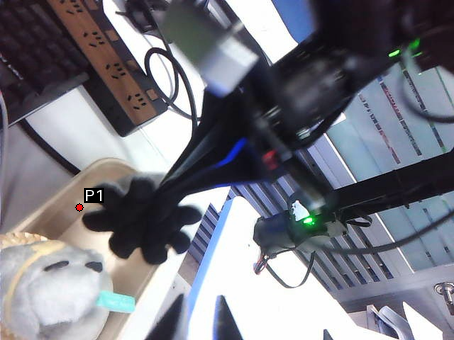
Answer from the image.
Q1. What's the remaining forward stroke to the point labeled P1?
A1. 7.5 inches

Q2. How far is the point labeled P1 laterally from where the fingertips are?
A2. left: 5.5 inches

